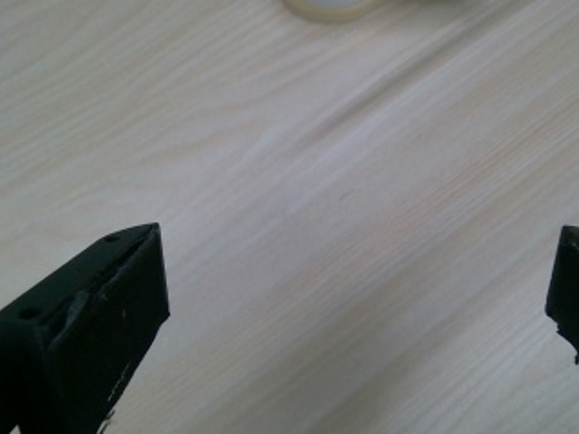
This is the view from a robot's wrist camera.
Question: What's the z-distance of the surface at (114, 84) from the camera? (in cm) Roughly is fine. Don't use digits.
Answer: Twenty-three centimetres.

Question: Is it the case that the surface at (333, 369) lies farther from the camera than the surface at (17, 149)?
Answer: No.

Question: Give me the range from the camera to the surface at (511, 37). (in cm) Roughly is fine. Don't use digits.
Answer: Twenty-one centimetres.

Question: How far is the surface at (496, 103) away from the surface at (254, 245)? (in cm) Roughly is fine. Don't use digits.
Answer: Fifteen centimetres.

